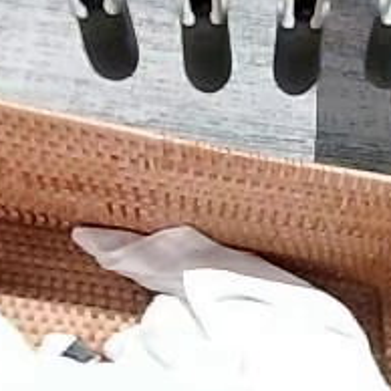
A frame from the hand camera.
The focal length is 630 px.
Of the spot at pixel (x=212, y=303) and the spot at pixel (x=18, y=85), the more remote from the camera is the spot at pixel (x=18, y=85).
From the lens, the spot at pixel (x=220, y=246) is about 413 millimetres away.
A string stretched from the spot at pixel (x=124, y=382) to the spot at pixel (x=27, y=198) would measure 153 millimetres.
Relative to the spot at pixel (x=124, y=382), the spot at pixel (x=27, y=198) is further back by 98 millimetres.
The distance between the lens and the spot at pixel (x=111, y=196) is 409 millimetres.
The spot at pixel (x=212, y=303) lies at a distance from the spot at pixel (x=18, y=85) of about 422 millimetres.
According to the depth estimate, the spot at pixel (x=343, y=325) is 369 millimetres from the camera.
